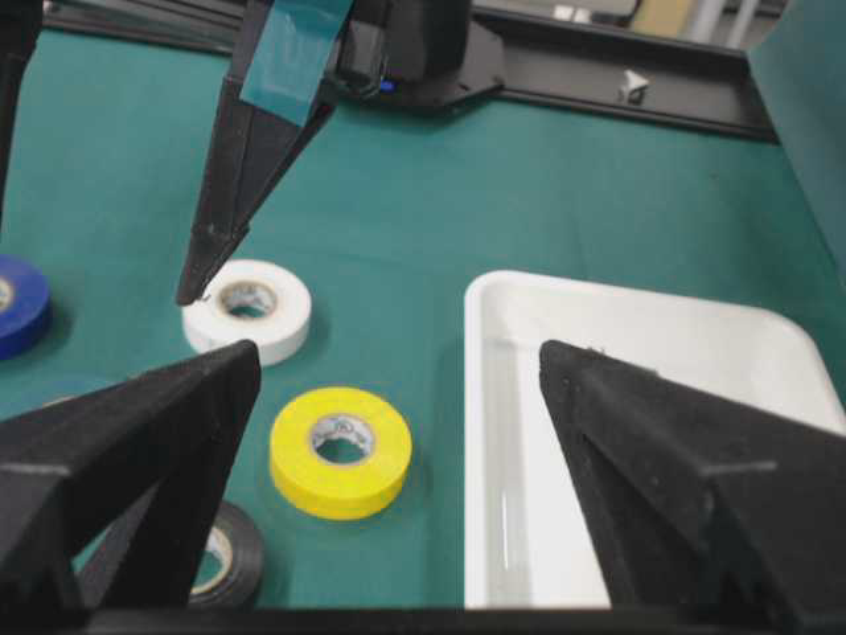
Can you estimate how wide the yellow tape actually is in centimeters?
7.2
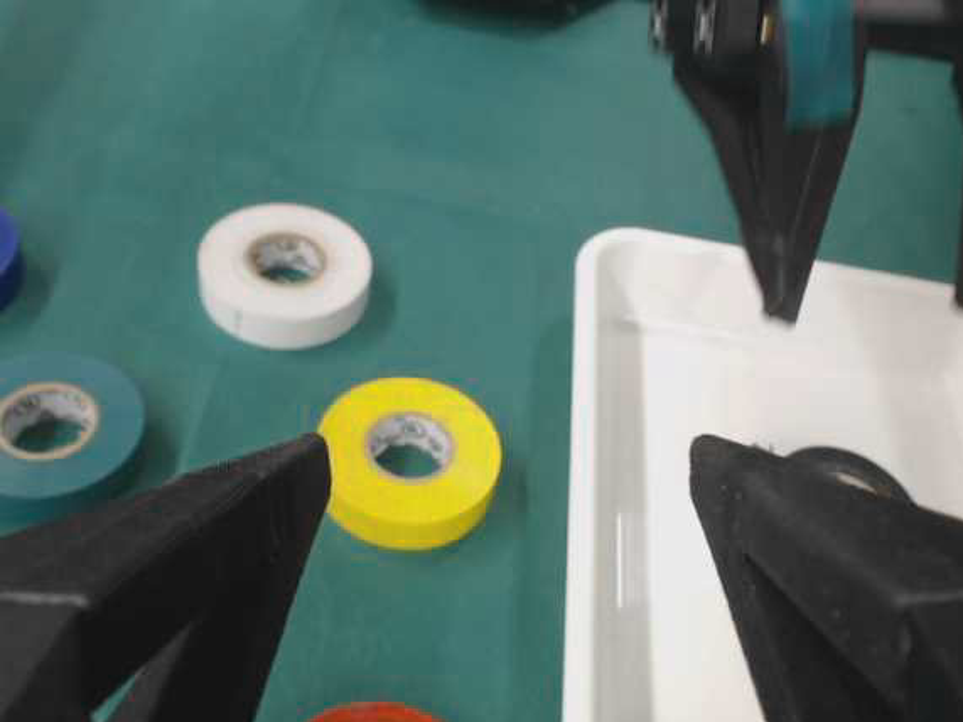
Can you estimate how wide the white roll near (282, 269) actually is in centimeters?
7.2
